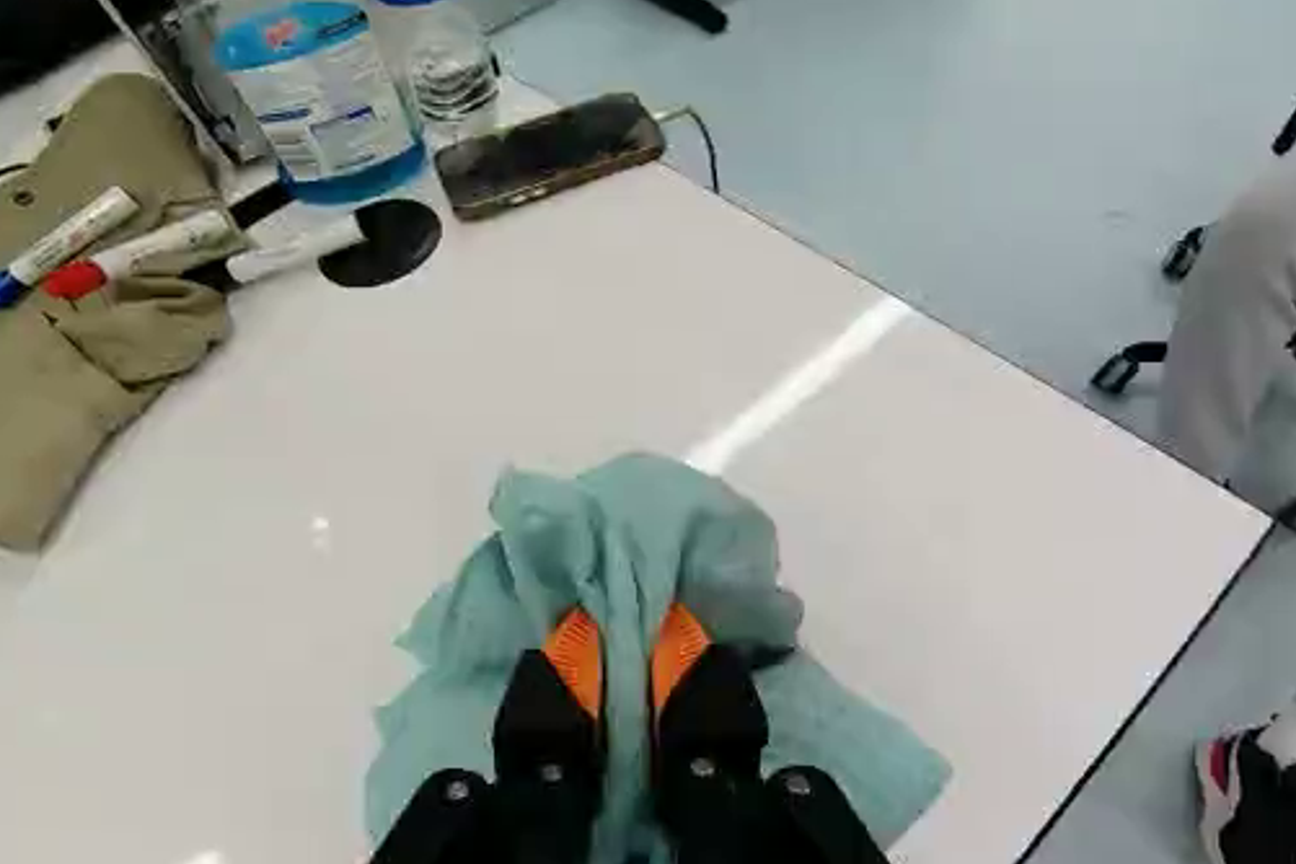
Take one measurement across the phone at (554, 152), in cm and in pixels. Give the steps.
Physical size ≈ 15.9 cm
Opposite edges: (445, 188), (652, 120)
Size in the image = √((652 − 445)² + (188 − 120)²) = 218 px
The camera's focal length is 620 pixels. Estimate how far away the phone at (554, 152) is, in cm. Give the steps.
Distance = focal length × physical size / size in the image = 620 × 15.9 / 218 = 45.2 cm
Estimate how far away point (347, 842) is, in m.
0.261
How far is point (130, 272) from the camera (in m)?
0.379
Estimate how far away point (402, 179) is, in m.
0.464
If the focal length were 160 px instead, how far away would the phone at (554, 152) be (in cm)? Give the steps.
Distance = focal length × physical size / size in the image = 160 × 15.9 / 218 = 11.7 cm
